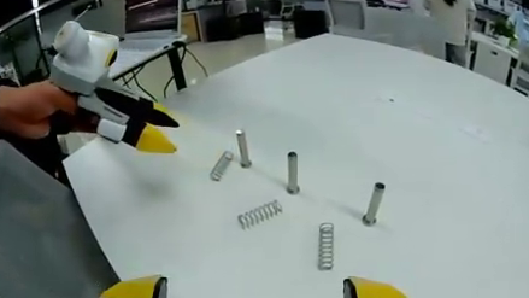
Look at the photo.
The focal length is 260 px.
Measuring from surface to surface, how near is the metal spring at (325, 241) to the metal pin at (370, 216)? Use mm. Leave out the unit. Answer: 38
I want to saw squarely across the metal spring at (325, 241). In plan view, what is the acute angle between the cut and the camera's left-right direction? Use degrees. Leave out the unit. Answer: 12
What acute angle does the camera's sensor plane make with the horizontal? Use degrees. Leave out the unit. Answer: 54
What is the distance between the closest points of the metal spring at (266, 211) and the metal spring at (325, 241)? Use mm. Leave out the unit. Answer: 53
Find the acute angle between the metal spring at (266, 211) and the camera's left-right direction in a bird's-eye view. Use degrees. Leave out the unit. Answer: 28
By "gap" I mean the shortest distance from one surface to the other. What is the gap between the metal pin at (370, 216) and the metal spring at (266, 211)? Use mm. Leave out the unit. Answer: 99
